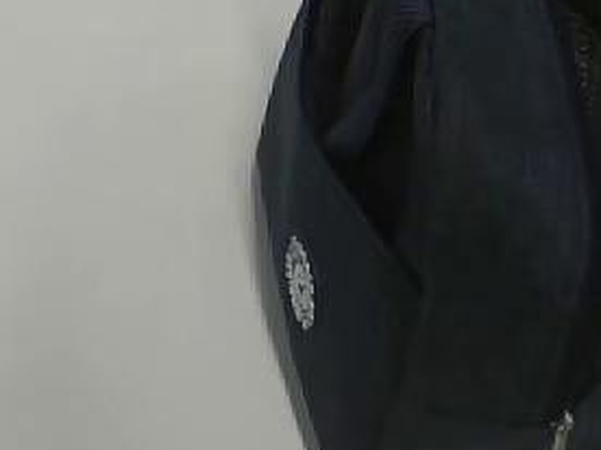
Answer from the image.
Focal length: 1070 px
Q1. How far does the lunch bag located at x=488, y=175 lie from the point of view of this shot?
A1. The lunch bag located at x=488, y=175 has a depth from the camera of 300 mm.

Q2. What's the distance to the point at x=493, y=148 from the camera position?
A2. From the lens, the point at x=493, y=148 is about 301 mm away.

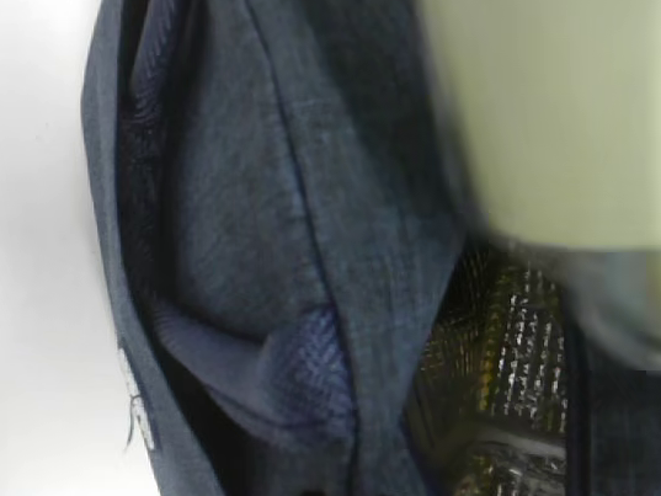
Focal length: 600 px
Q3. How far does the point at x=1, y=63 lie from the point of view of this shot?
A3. The point at x=1, y=63 has a depth from the camera of 329 mm.

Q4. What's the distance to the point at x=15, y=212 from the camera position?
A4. From the lens, the point at x=15, y=212 is about 317 mm away.

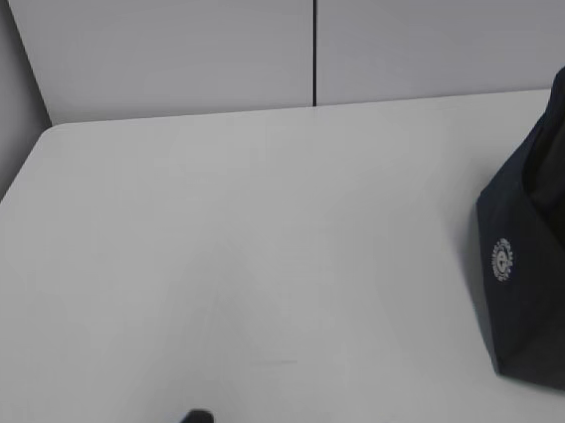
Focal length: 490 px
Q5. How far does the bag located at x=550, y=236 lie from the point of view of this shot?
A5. The bag located at x=550, y=236 has a depth from the camera of 350 mm.

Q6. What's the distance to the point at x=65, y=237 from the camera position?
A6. From the lens, the point at x=65, y=237 is about 532 mm away.

